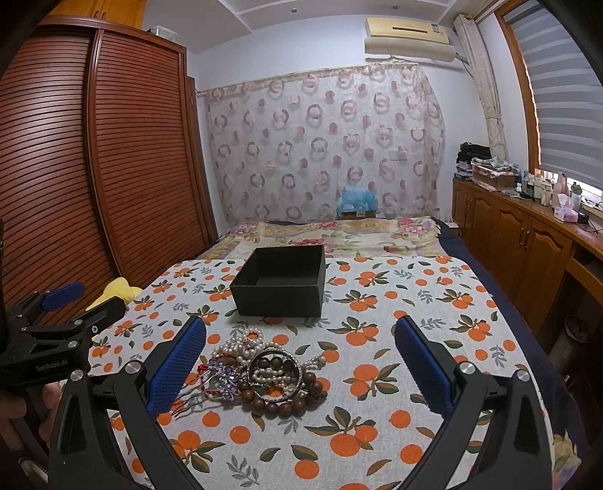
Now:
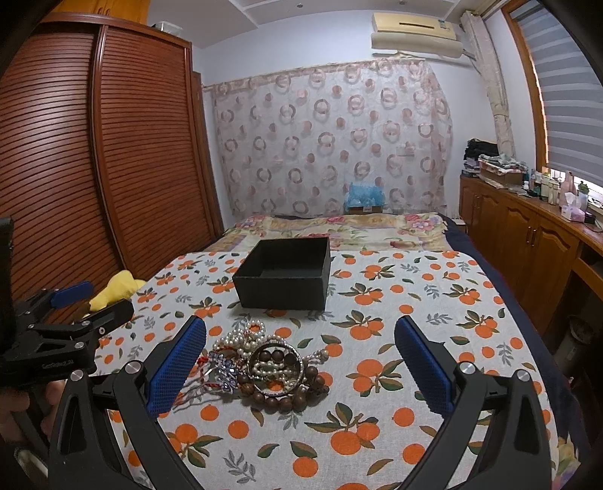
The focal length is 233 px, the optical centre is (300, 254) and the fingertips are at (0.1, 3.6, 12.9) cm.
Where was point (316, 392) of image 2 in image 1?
[314, 397]
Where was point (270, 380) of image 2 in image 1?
[270, 386]
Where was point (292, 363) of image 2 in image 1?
[290, 369]
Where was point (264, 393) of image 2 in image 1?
[264, 399]
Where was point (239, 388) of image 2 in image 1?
[239, 395]
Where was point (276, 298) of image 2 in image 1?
[273, 306]
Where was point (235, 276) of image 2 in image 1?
[232, 284]
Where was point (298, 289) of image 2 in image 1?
[294, 297]
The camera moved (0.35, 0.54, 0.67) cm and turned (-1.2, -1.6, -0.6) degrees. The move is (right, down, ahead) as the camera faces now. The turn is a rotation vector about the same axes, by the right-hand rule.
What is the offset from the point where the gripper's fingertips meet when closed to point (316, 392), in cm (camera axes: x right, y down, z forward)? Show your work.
Same point in image 1: (314, 397)
Lens distortion: too large to triangulate
Depth by eye: about 19.7 cm
Right of the camera: about 1.5 cm
Down from the camera: about 13.4 cm
Offset = (right, down, depth) - fingertips = (1.5, 13.4, 19.7) - (0.1, 3.6, 12.9) = (1.4, 9.8, 6.8) cm
Would the fingertips close on that exact spot? no
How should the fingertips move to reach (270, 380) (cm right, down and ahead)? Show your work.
Same point in image 1: (270, 386)
Lens distortion: too large to triangulate
Depth by eye: about 21.7 cm
Right of the camera: about -3.1 cm
Down from the camera: about 13.2 cm
Offset = (right, down, depth) - fingertips = (-3.1, 13.2, 21.7) - (0.1, 3.6, 12.9) = (-3.2, 9.6, 8.8) cm
Would the fingertips close on that exact spot? no
